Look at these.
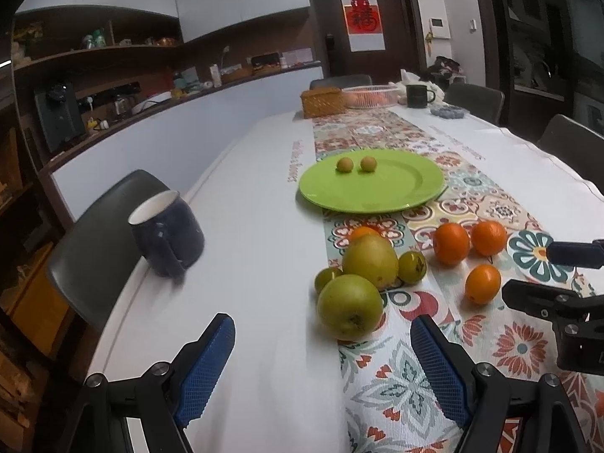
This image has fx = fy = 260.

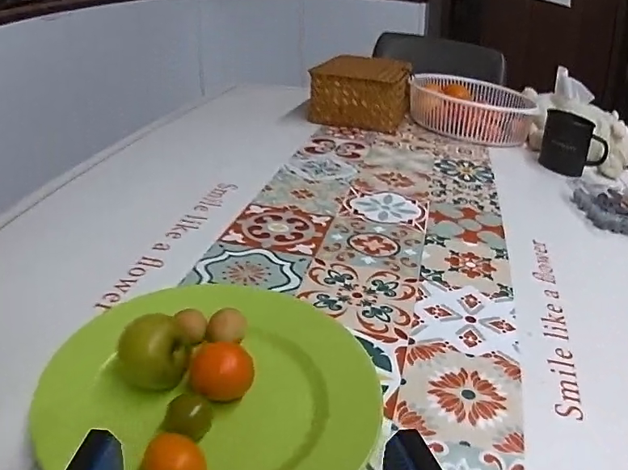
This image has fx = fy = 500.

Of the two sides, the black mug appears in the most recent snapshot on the right.
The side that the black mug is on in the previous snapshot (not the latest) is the left.
